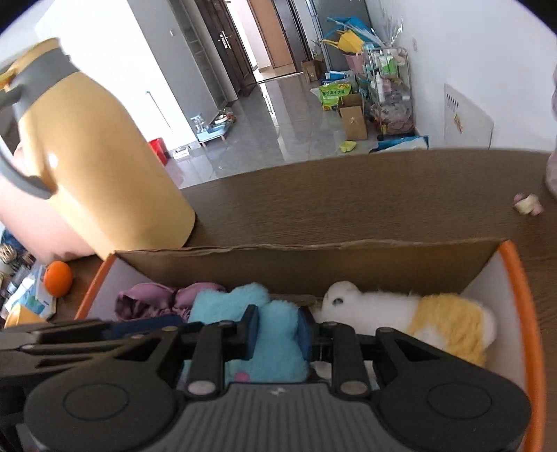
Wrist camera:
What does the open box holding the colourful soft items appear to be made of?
The open box appears to be made of cardboard.
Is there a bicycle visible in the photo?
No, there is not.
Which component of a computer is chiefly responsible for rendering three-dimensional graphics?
The graphics processing unit (GPU).
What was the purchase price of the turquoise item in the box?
The photo does not show what the turquoise item cost, so its price cannot be determined.
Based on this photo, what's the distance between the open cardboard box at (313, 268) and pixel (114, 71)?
286.7 centimetres
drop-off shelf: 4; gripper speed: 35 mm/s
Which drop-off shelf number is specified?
The specified drop-off shelf is number 4.
